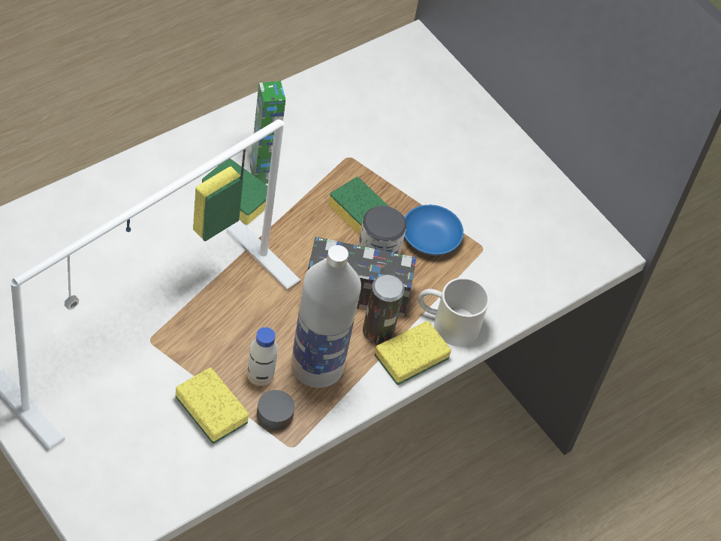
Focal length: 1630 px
Q: distance between the mug at column 458, row 310 and the cap at column 276, row 409?
[A] 0.39 m
[B] 1.01 m
[C] 0.62 m
A
Work out how far the bottle at column 263, row 358 is from the can at column 383, row 309.
[A] 0.12 m
[B] 0.21 m
[C] 0.38 m
[D] 0.69 m
B
Length of the straight line joining point column 248, row 202 and point column 214, row 440?
[A] 0.78 m
[B] 0.46 m
B
Tell me the distance from the viewpoint to the cap at column 276, row 409.
[A] 4.45 m
[B] 0.88 m
[C] 2.60 m
[D] 1.51 m
C
depth of the can at column 383, row 309
[A] 4.78 m
[B] 2.64 m
[C] 8.66 m
B
So how much further back is point column 426, row 400 than the mug at column 458, row 310, then?
[A] 0.19 m
[B] 0.37 m
[C] 0.70 m
[D] 0.10 m
C
